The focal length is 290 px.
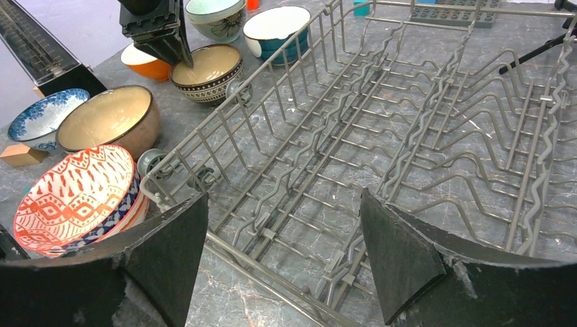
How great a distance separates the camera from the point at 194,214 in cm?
12.5

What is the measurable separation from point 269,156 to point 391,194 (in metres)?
0.150

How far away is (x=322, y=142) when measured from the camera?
0.357 m

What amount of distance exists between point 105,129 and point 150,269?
41.5 centimetres

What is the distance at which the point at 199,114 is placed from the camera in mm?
454

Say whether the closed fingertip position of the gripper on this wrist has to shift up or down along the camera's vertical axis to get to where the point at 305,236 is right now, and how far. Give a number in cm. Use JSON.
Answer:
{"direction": "down", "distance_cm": 5.4}

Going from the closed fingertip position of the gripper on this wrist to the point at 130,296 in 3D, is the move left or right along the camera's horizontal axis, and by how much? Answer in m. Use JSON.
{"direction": "left", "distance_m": 0.038}

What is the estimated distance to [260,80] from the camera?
48.4 centimetres

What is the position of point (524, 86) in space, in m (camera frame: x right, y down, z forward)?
(0.293, -0.096, 0.359)

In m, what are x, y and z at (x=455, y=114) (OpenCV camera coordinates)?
(0.203, -0.060, 0.351)

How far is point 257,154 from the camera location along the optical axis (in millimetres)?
373

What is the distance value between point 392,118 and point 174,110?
1.090 feet

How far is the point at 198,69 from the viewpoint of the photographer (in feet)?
1.538

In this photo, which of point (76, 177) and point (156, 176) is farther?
point (76, 177)

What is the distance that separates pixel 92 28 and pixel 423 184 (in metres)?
0.794

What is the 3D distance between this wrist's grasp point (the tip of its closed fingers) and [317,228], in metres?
0.150

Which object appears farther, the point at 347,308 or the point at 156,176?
the point at 156,176

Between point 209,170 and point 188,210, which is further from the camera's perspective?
point 209,170

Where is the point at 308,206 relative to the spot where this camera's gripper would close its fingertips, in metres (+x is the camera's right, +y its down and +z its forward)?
(0.024, 0.027, 0.159)

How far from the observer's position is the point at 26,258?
33.8 centimetres

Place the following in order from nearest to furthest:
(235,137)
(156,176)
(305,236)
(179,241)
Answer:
(179,241) < (156,176) < (305,236) < (235,137)

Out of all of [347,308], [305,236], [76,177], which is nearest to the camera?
[347,308]

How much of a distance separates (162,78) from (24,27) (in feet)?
0.666

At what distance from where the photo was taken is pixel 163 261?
94 mm

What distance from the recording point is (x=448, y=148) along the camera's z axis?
32.1 centimetres

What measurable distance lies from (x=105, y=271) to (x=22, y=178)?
516 millimetres

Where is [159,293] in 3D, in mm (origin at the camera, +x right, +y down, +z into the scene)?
(-40, 40, 91)
